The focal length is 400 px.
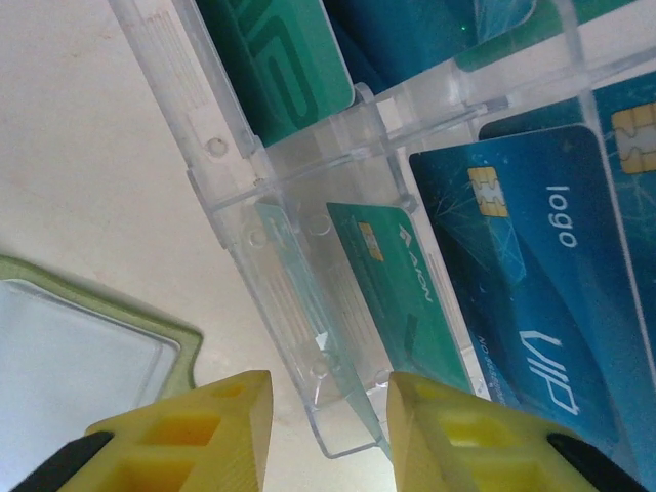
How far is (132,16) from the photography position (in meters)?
0.135

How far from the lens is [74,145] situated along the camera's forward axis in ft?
0.471

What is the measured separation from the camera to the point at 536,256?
0.079 meters

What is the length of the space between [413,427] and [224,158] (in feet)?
0.374

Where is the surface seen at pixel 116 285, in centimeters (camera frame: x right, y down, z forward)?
(-8.2, 1.5, 15.7)

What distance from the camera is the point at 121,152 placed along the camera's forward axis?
0.476 ft

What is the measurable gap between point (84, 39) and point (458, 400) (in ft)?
0.519

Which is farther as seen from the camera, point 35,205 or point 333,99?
point 35,205

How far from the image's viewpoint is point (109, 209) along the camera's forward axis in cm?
15.0

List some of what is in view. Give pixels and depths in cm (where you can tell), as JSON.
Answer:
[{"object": "blue card", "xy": [523, 297], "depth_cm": 8.7}, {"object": "clear stand", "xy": [297, 308]}]

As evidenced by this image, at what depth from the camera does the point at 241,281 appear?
6.28 inches

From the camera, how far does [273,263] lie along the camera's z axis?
0.520 ft

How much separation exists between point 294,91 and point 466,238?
0.052m

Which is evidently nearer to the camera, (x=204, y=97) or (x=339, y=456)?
(x=204, y=97)

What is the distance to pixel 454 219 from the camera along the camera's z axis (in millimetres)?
96

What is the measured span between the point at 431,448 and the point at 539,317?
0.042m

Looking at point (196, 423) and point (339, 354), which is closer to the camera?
point (196, 423)

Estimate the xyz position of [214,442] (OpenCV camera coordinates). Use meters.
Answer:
(-0.017, 0.030, 0.062)
